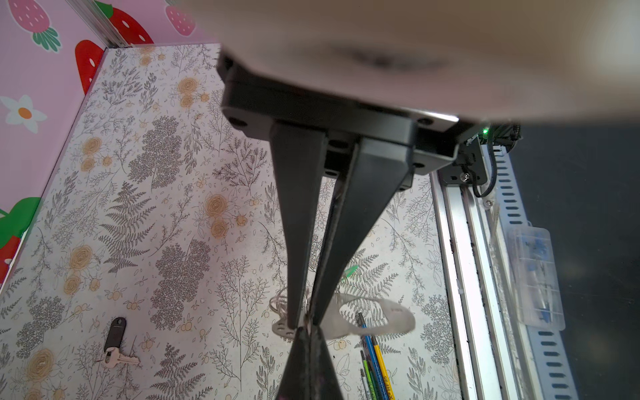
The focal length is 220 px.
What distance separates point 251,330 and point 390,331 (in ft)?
0.652

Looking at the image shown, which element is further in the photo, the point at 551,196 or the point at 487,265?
the point at 551,196

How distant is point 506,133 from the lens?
0.390 m

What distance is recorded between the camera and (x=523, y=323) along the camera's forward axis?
30.1cm

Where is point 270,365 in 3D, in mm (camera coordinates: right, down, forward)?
(-56, 202, 311)

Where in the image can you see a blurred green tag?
(349, 272)

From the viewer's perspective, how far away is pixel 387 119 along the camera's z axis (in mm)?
78

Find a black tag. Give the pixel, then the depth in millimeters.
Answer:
[114, 337], 333 millimeters

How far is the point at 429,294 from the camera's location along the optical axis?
325 mm

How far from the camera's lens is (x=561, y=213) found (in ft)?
1.124

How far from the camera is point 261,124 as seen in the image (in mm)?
85

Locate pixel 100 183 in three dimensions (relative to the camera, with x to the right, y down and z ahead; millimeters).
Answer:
(-399, -49, 425)

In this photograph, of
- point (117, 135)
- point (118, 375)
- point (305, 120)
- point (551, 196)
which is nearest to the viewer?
point (305, 120)

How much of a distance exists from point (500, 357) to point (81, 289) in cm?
63.1

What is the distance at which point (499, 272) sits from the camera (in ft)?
1.061

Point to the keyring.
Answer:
(377, 318)

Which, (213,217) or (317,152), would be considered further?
(213,217)

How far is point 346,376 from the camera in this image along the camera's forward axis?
0.300 metres

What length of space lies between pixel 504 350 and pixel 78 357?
23.87 inches

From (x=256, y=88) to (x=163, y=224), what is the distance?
395 millimetres
